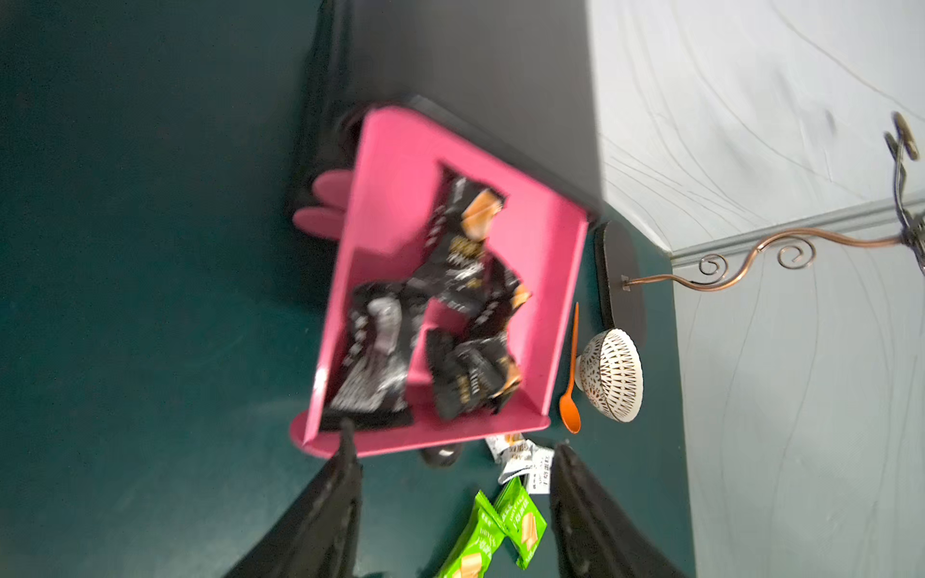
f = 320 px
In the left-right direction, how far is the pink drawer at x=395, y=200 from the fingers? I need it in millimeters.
The left/right gap between the gripper fingers and the pink drawer at x=395, y=200 measures 36 mm to the left.
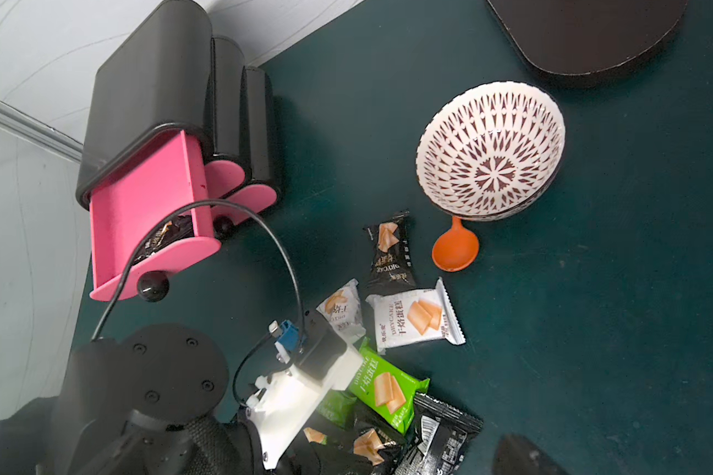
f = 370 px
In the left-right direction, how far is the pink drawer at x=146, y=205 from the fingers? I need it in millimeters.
The left/right gap between the gripper fingers and the pink drawer at x=146, y=205 measures 194 mm to the left.
